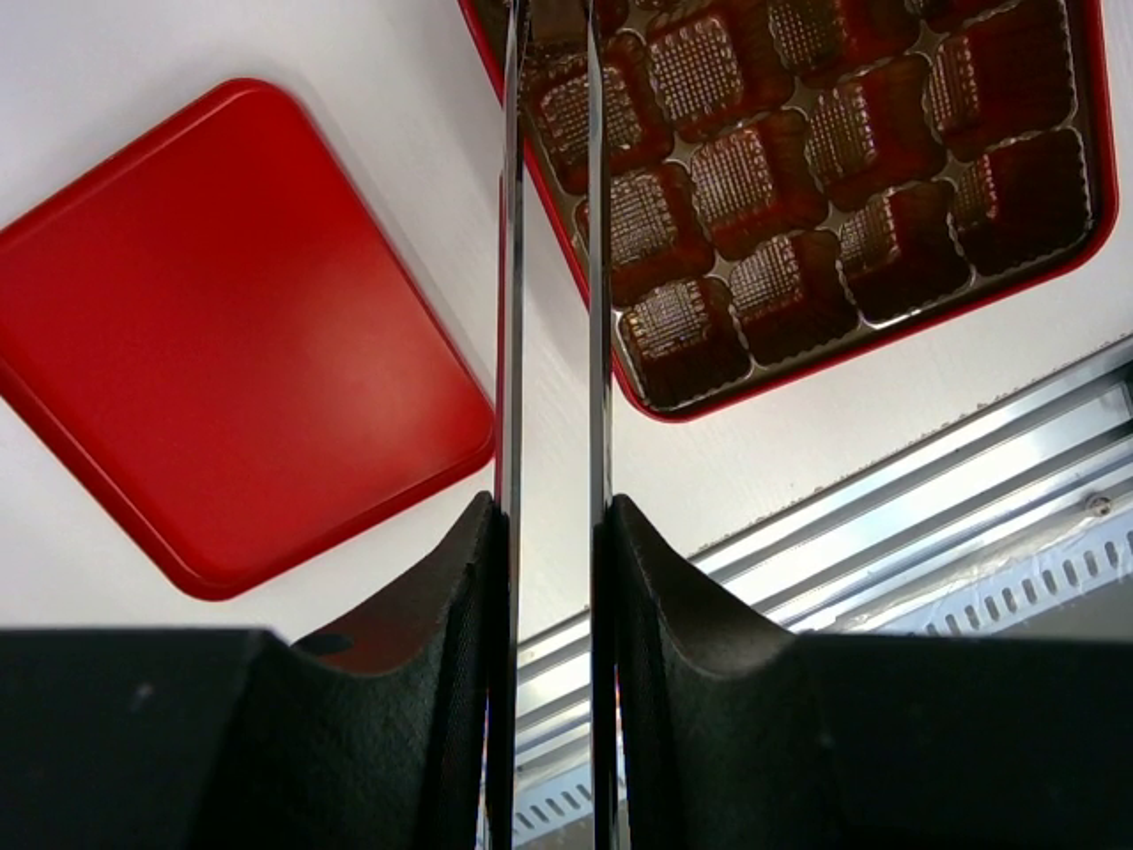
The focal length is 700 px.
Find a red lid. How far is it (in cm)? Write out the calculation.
Position in the image: (222, 346)
Edges: (99, 167), (337, 541)
Size in the image = √((337 − 99)² + (541 − 167)²) = 443 px
Real size ≈ 18.9 cm
Depth = focal length × real size / size in the image = 700 × 18.9 / 443 = 29.9 cm
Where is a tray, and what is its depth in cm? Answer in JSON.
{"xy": [847, 172], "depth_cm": 27.5}
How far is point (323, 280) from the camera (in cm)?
29.4
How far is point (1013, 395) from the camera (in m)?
0.325
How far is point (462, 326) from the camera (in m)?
0.306
